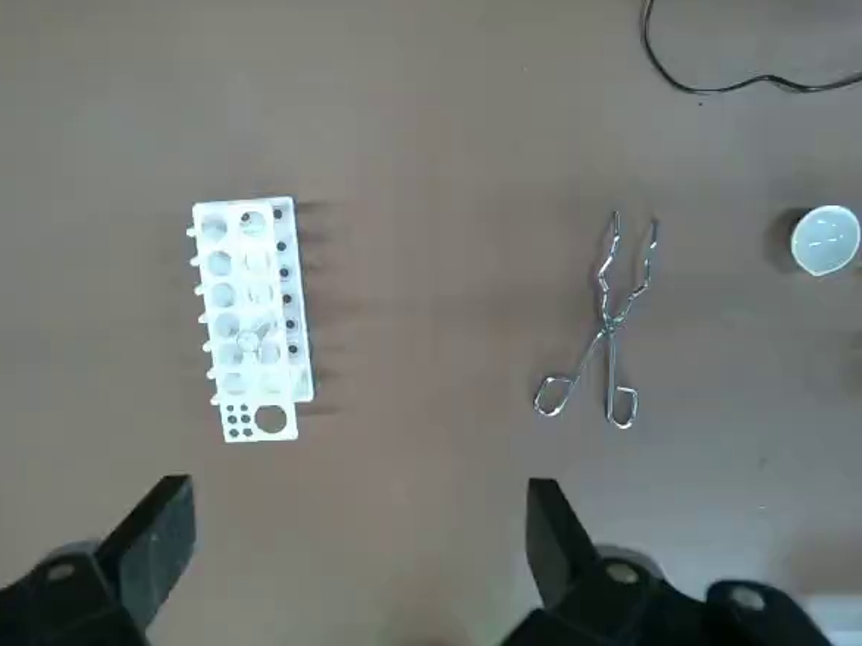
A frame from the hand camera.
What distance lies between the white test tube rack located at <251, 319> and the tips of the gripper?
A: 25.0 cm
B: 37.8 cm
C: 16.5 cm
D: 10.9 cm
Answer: B: 37.8 cm
